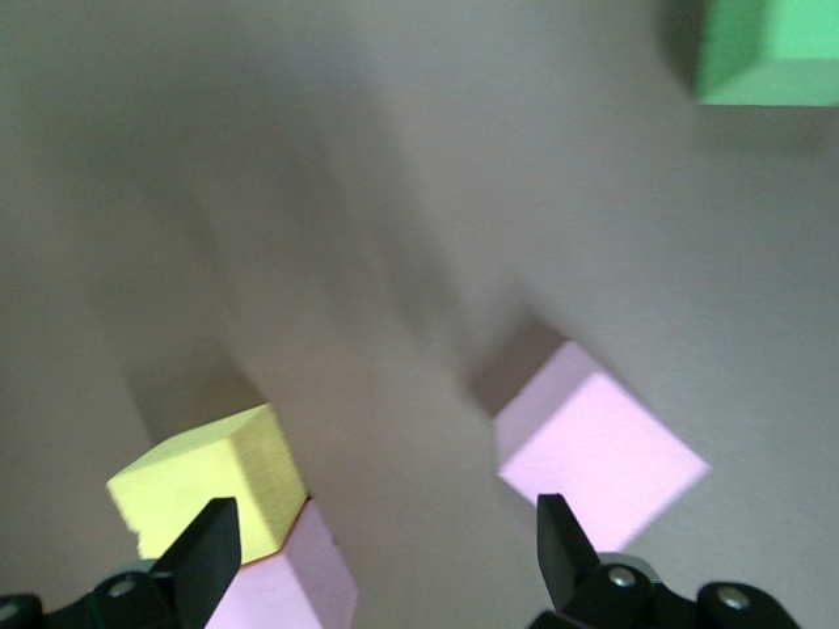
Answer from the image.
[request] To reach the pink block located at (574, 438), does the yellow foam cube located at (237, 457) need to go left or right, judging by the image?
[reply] Right
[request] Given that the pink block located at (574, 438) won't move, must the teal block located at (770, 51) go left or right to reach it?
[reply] Left
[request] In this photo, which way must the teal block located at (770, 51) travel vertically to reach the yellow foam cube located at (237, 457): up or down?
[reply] Down
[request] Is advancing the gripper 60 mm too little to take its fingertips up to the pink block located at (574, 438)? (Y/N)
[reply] N
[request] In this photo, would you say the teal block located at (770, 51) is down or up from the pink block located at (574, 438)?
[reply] Up
